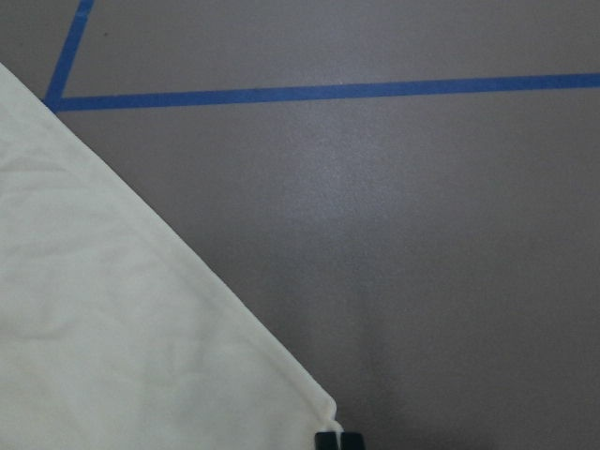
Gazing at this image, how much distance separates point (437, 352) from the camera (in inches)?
6.86

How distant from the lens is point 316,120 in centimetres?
23.2

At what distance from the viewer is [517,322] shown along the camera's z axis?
178 mm

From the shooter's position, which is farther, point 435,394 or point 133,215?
point 133,215

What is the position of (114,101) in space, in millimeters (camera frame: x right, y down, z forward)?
(-106, -69, 246)

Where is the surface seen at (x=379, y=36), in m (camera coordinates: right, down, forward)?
(0.047, -0.112, 0.259)

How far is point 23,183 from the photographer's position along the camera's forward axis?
22.1 centimetres

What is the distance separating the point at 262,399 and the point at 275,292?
0.04 metres

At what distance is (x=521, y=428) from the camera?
16.0cm

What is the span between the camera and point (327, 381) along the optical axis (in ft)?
0.56

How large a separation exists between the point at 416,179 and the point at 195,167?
11.1cm

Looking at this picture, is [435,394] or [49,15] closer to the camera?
[435,394]

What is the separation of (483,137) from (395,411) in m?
0.14

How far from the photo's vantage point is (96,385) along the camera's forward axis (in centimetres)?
17.3

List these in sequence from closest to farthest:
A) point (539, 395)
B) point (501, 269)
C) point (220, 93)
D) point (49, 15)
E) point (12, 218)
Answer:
1. point (539, 395)
2. point (501, 269)
3. point (12, 218)
4. point (220, 93)
5. point (49, 15)

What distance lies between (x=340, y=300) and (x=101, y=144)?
0.15 metres

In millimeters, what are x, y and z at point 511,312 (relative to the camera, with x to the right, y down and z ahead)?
(87, 37, 180)

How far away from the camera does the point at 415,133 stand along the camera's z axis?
0.23 meters

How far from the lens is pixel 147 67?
257 millimetres

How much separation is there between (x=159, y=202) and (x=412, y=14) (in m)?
0.19

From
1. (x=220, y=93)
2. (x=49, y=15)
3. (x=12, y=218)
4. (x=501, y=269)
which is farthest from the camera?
(x=49, y=15)

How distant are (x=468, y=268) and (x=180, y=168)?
0.15 metres

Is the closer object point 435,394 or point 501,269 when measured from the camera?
point 435,394
